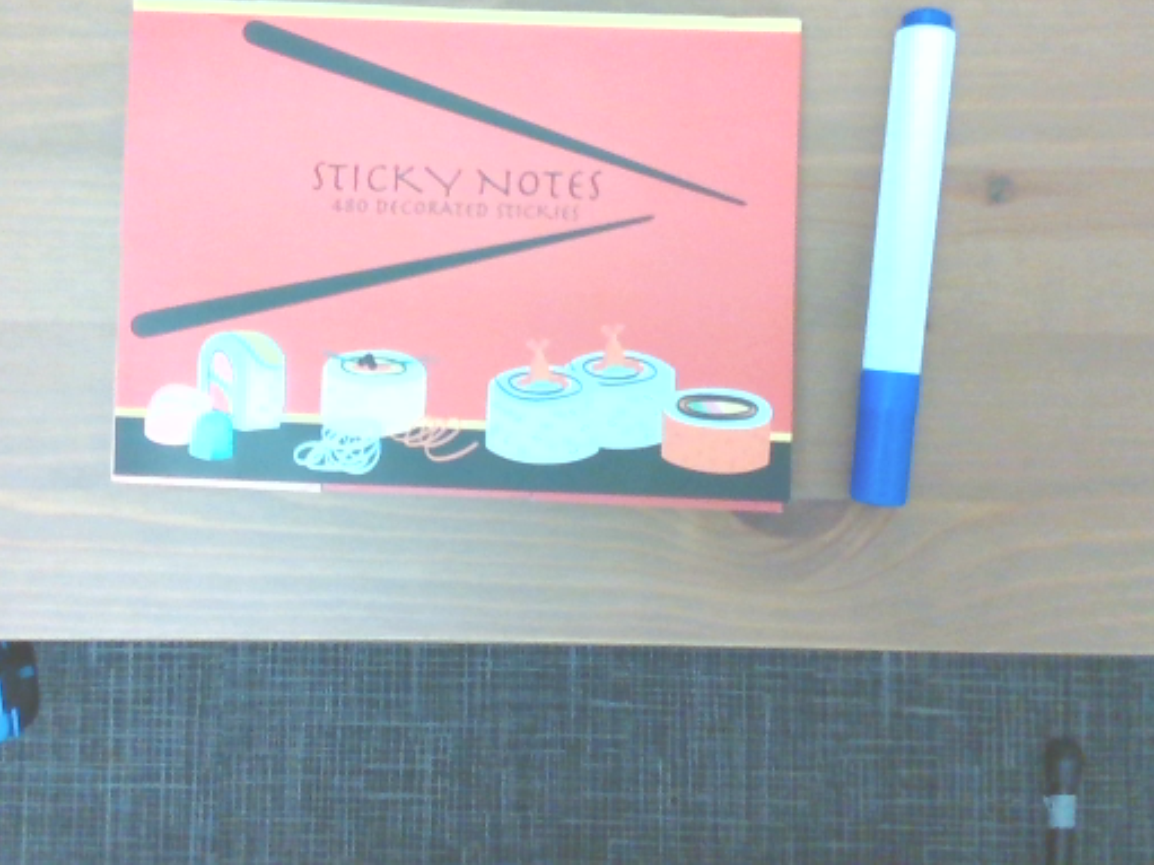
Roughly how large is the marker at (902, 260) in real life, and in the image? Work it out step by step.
Real span ≈ 12.8 cm
Edge pixels: (877, 504), (928, 10)
Apparent span = √((928 − 877)² + (504 − 10)²) = 497 px
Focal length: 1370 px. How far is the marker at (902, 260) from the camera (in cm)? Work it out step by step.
Distance from the camera = focal length × real span / apparent span = 1370 × 12.8 / 497 = 35.3 cm
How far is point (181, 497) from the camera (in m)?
0.369
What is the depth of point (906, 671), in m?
1.089
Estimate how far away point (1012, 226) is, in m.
0.368
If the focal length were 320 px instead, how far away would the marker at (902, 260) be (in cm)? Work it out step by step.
Distance from the camera = focal length × real span / apparent span = 320 × 12.8 / 497 = 8.2 cm
